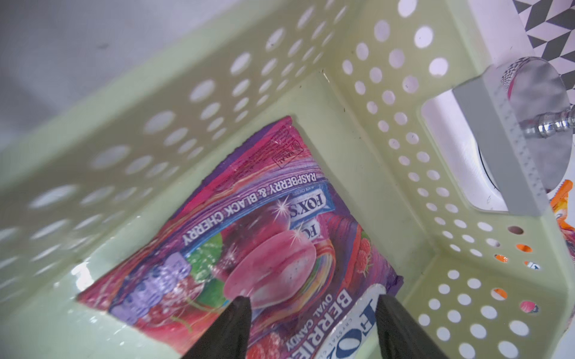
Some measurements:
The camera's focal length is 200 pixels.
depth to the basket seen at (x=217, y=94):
7.9cm
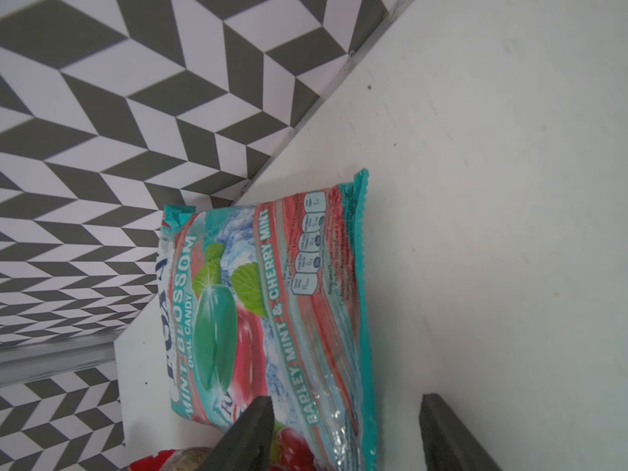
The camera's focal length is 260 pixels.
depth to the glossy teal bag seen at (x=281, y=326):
11.1cm
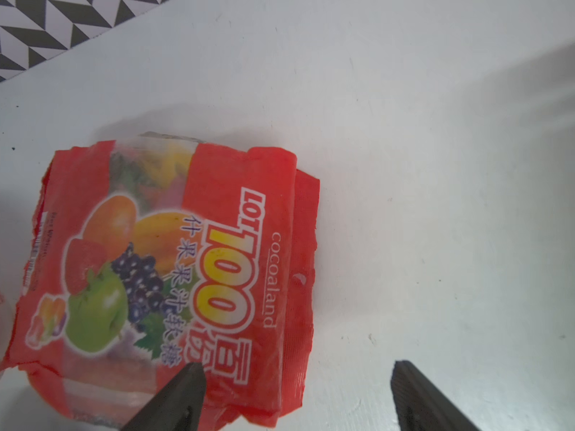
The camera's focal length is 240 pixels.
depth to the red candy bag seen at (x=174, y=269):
11.4cm
